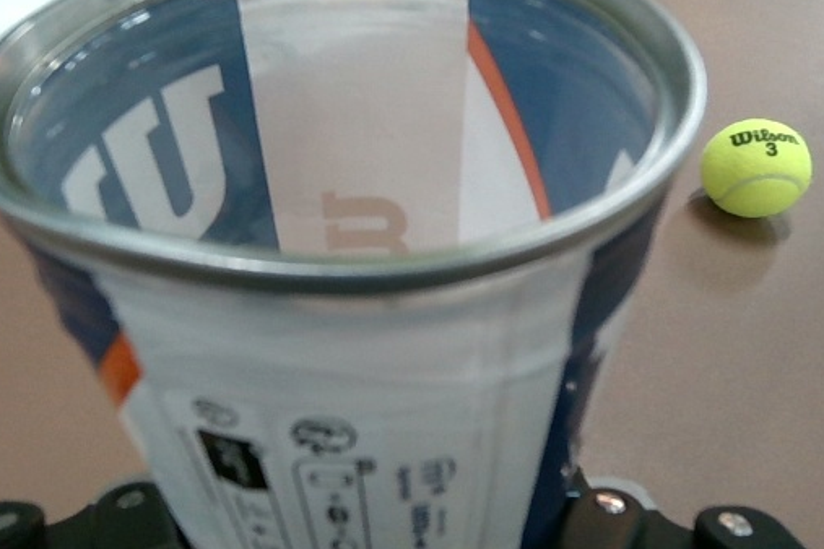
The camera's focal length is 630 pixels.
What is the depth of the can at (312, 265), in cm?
7.6
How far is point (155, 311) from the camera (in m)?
0.067
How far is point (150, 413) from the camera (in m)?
0.080
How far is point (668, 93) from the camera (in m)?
0.102
